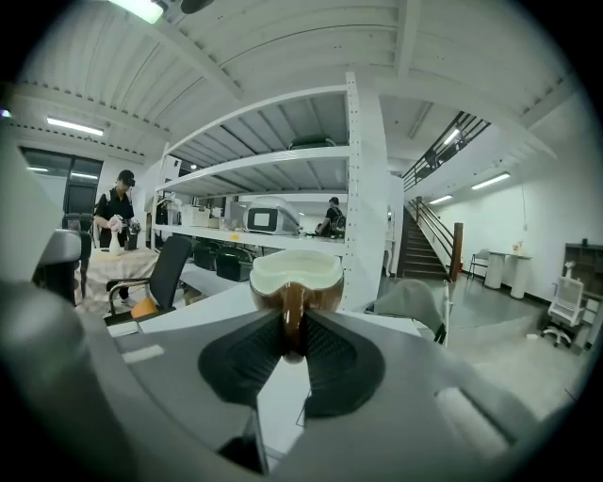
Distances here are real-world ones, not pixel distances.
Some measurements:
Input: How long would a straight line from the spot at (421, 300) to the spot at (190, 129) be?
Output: 3.783 m.
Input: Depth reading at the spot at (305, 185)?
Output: 1.126 m.
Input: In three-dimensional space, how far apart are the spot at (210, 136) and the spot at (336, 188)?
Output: 1.196 m.
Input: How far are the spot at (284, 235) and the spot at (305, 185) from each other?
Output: 0.528 m.
